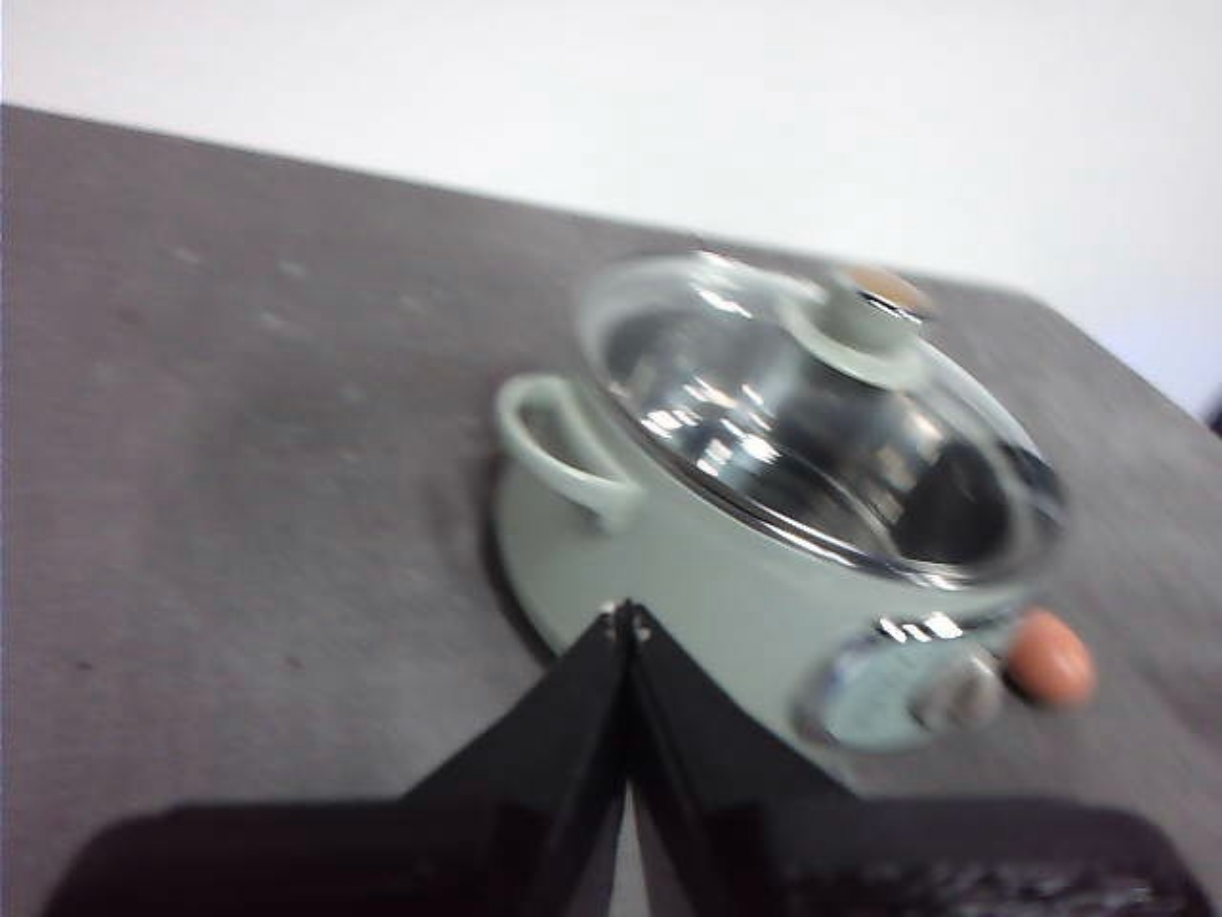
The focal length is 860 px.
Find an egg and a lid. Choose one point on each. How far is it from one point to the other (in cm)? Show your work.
Egg: pixel (1051, 663), depth ≈ 48.2 cm
Lid: pixel (936, 476), depth ≈ 46.8 cm
Difference across the image ≈ 12.4 cm
Depth difference = 48.2 − 46.8 = 1.4 cm
Straight-line distance = √(difference across the image² + depth difference²) = √(12.4² + 1.4²) = 12.5 cm
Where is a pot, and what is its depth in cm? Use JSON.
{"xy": [760, 463], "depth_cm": 50.6}
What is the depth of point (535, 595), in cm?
37.5
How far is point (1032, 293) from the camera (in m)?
1.098
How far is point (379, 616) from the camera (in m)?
0.387
